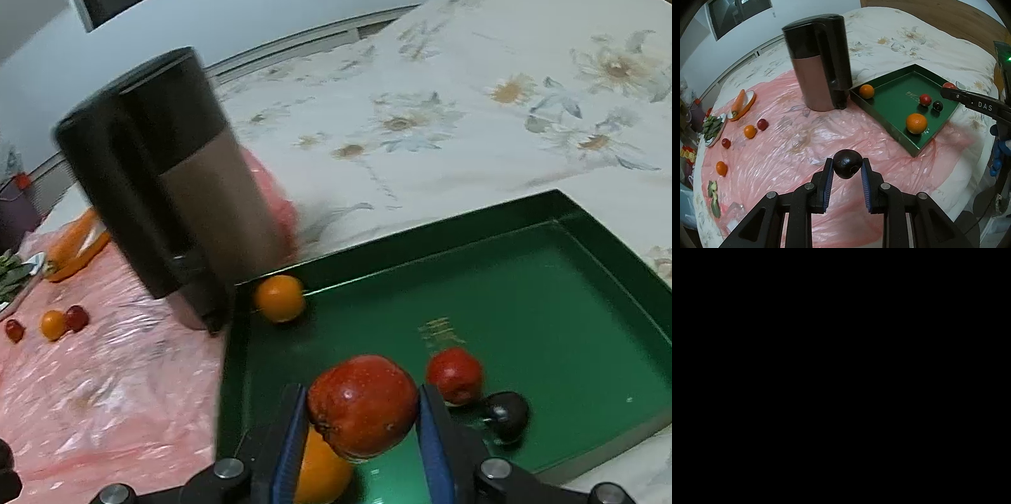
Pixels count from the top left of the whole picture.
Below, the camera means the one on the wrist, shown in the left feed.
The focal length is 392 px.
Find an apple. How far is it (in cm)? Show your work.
Position in the image: (363, 404)
Opposite edges: (317, 435), (412, 377)
Apparent size = √((412 − 317)² + (435 − 377)²) = 111 px
Physical size ≈ 3.2 cm
Distance = focal length × physical size ÷ apparent size = 392 × 3.2 ÷ 111 = 11.3 cm
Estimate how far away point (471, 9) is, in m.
0.678
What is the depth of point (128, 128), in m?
0.213
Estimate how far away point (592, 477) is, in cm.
16.2
